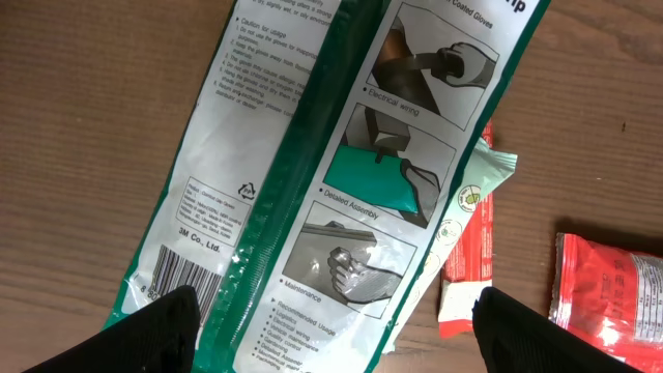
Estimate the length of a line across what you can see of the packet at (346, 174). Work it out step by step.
Actual span ≈ 12.7 cm
Endpoints: (197, 103), (439, 218)
Span in pixels = √((439 - 197)² + (218 - 103)²) = 268 px
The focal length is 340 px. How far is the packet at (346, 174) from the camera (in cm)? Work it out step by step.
Depth = focal length · actual span / span in pixels = 340 · 12.7 / 268 = 16.1 cm
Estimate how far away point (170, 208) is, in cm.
16.6
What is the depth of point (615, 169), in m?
0.192
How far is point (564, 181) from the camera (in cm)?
19.1
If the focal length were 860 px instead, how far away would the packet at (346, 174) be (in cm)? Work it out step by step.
Depth = focal length · actual span / span in pixels = 860 · 12.7 / 268 = 40.8 cm
